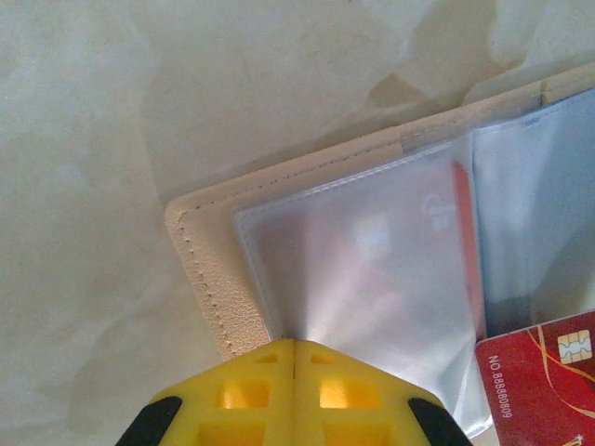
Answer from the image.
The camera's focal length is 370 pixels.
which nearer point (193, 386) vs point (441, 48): point (193, 386)
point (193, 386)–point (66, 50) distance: 3 inches
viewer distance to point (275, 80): 3 inches
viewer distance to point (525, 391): 4 inches
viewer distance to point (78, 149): 3 inches
